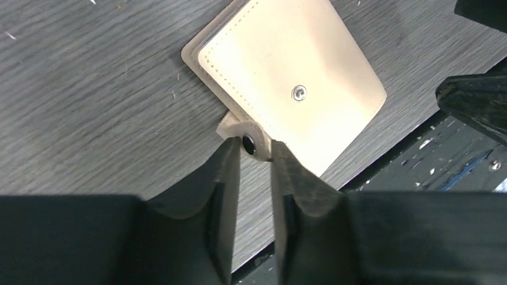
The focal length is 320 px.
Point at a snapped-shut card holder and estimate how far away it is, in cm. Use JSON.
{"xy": [276, 57], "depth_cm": 15.9}
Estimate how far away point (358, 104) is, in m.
0.190
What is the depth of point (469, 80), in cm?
10.3
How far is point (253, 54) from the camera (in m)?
0.153
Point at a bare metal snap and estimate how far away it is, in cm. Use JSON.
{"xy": [300, 92], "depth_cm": 17.0}
